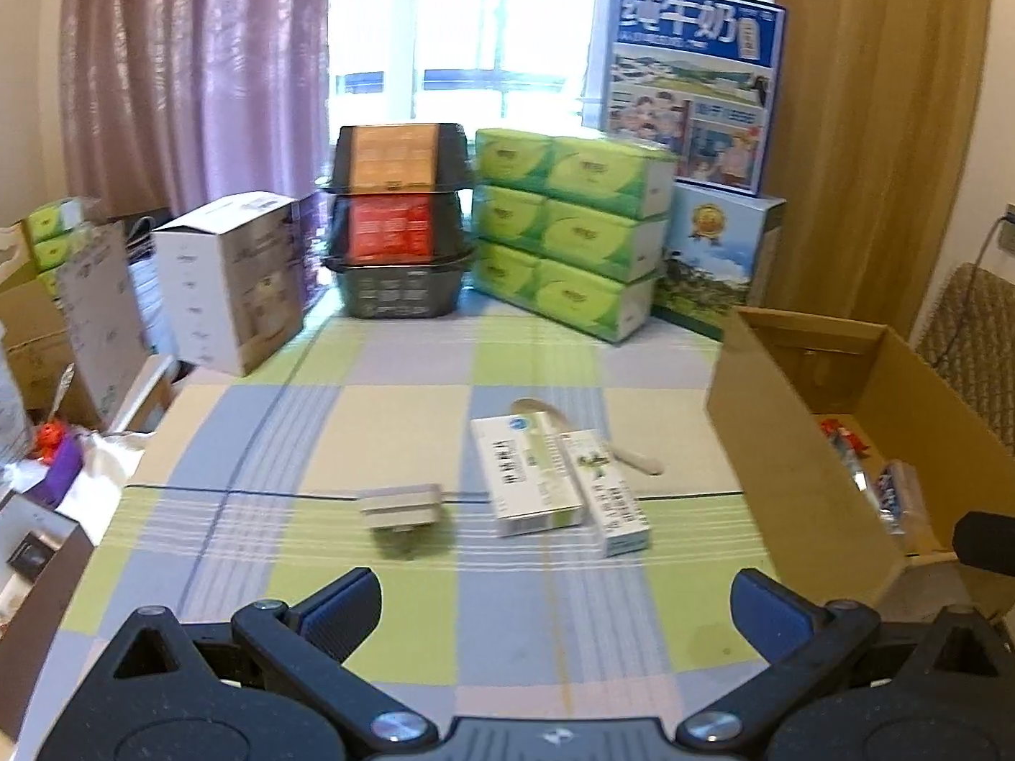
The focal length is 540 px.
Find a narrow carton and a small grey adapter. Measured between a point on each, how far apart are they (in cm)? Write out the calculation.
Narrow carton: at (615, 500), depth ~ 42.9 cm
Small grey adapter: at (403, 507), depth ~ 37.3 cm
Difference in the image plane ~ 15.7 cm
Depth difference = 42.9 - 37.3 = 5.6 cm
Distance = sqrt(difference in the image plane**2 + depth difference**2) = sqrt(15.7**2 + 5.6**2) = 16.7 cm
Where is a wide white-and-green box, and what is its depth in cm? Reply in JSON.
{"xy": [529, 475], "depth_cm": 44.6}
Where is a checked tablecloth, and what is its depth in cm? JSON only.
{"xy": [396, 431], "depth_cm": 51.1}
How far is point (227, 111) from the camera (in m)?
1.106
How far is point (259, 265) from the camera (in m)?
0.518
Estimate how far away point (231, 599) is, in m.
0.338
